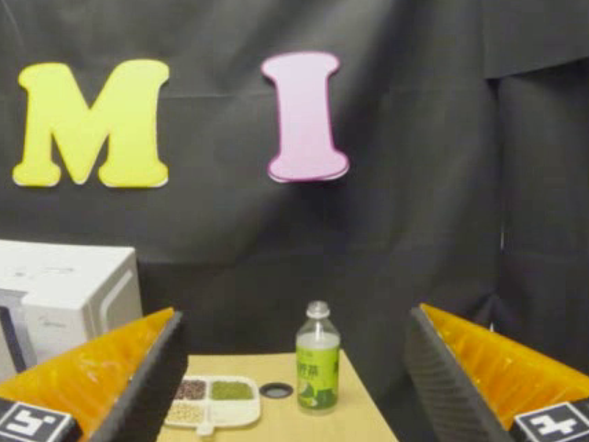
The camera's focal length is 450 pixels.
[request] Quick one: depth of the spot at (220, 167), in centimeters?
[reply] 79.0 centimeters
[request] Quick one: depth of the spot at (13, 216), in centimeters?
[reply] 77.8 centimeters
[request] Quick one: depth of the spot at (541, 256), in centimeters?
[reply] 74.6 centimeters
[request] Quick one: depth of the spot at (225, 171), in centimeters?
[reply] 79.2 centimeters
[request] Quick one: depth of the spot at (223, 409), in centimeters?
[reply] 61.6 centimeters
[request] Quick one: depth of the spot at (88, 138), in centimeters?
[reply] 76.3 centimeters
